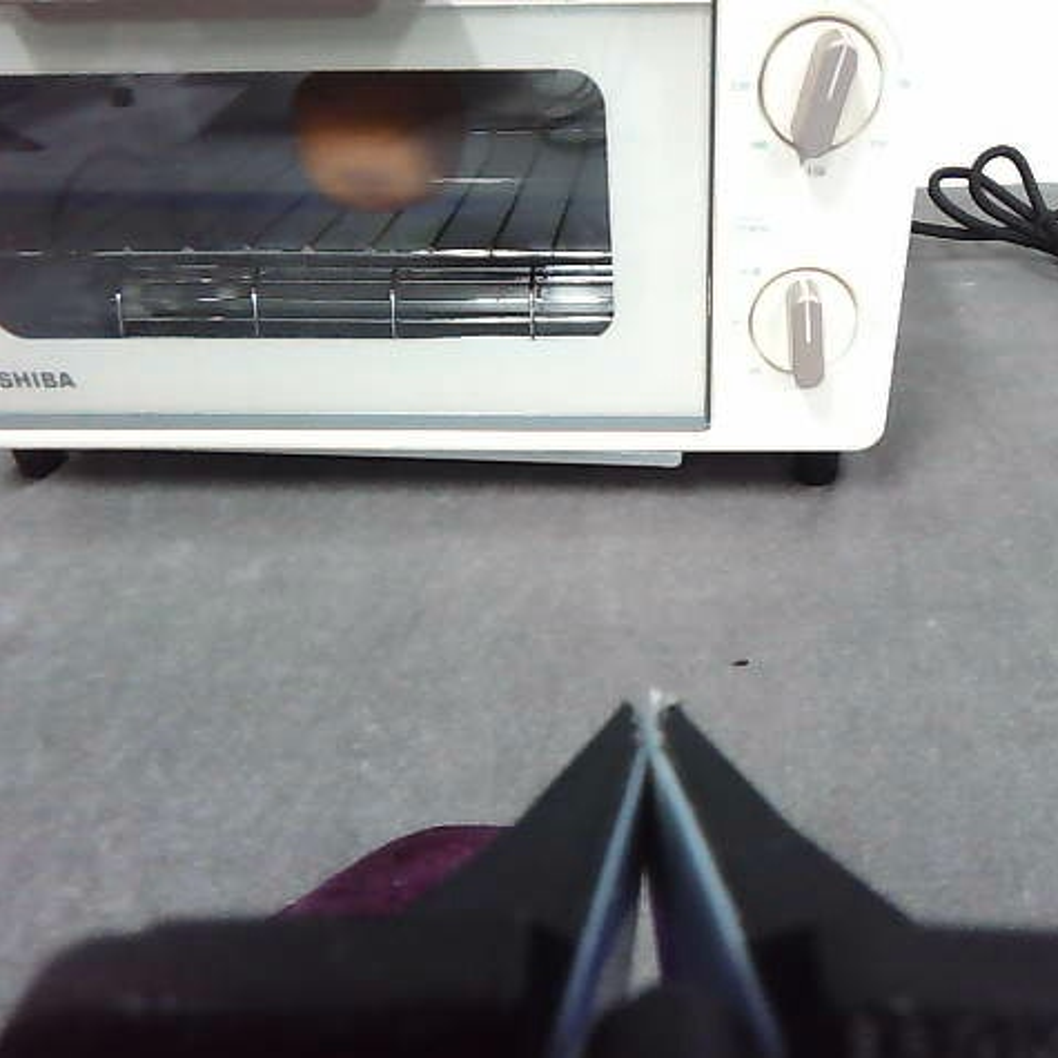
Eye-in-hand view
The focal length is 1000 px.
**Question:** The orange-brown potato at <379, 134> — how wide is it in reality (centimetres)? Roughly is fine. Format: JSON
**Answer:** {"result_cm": 5}

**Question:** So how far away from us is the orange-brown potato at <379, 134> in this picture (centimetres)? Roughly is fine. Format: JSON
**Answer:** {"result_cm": 32}

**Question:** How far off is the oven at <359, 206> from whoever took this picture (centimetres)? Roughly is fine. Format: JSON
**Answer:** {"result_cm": 33}

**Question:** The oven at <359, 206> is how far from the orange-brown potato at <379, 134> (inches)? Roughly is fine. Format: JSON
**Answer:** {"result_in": 1}

